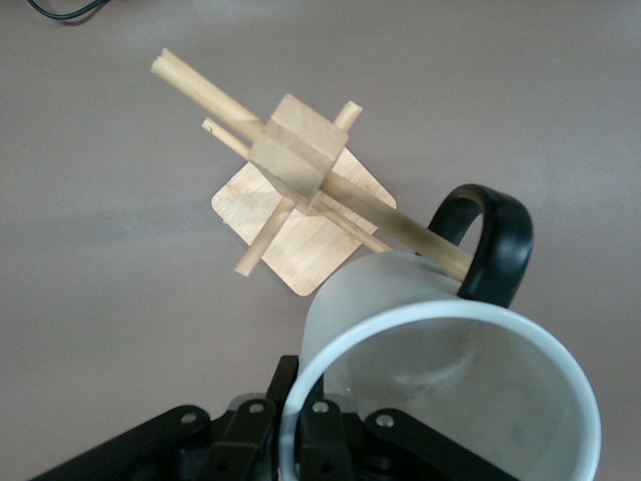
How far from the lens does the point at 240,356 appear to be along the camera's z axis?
0.471 meters

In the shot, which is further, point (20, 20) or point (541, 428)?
point (20, 20)

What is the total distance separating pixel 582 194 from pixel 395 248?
0.244 metres

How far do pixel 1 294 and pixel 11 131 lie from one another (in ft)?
0.624

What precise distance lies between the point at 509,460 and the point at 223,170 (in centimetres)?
40.0

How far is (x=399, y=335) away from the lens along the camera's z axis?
0.619 ft

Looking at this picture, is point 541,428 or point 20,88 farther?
point 20,88

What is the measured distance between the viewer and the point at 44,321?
0.458 metres

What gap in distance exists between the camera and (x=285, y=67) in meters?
0.453

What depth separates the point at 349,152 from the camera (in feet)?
1.479

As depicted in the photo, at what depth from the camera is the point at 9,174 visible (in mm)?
447

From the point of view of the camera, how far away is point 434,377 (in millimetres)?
194

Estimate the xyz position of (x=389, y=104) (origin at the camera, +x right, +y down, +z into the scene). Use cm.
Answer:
(7.8, -16.7, 46.1)

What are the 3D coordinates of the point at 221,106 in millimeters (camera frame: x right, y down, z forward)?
(-36, -49, 138)

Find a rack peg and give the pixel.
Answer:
(396, 221)

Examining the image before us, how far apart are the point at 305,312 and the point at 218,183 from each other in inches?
7.27

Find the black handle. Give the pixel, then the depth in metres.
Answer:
[496, 235], 0.110 metres

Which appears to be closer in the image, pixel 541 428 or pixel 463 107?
pixel 541 428

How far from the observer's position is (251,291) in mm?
467
